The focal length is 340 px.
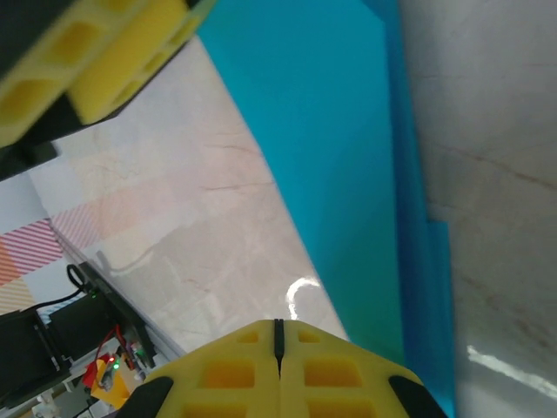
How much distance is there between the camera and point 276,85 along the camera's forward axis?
0.09 meters

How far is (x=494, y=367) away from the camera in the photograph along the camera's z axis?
7.6 centimetres

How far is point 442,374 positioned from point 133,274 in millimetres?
265

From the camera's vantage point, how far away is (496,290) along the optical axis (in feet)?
0.22

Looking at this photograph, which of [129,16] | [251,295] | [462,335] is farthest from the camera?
[251,295]

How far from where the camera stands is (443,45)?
0.190ft

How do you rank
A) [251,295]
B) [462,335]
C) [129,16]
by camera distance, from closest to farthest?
1. [129,16]
2. [462,335]
3. [251,295]

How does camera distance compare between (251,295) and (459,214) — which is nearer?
(459,214)

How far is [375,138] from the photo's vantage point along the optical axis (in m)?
0.07

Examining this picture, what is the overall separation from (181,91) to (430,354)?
0.373ft

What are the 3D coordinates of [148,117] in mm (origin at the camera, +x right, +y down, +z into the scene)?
(-56, -41, 151)

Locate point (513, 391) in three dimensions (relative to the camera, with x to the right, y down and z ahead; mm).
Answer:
(53, 40, 75)

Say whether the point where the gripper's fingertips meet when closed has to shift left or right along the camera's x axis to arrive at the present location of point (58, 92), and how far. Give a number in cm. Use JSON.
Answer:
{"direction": "left", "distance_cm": 3.8}

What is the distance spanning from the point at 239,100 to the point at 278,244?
49 mm

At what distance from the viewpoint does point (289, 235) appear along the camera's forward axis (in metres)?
0.11

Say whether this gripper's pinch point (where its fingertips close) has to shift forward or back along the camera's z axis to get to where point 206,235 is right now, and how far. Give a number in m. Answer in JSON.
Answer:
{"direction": "forward", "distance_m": 0.063}

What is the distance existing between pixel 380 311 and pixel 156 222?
14.6 cm

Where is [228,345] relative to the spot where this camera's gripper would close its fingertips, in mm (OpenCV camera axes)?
(-12, -6, -18)

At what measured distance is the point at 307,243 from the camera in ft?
0.34

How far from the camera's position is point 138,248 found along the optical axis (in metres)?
0.25

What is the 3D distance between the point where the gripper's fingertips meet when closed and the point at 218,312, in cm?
10.0

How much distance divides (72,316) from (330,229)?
15.48 inches

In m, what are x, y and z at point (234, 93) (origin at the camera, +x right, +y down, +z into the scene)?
(-0.012, -0.034, 0.100)

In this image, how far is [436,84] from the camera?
61mm

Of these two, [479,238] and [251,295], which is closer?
[479,238]

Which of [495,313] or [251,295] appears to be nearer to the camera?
[495,313]
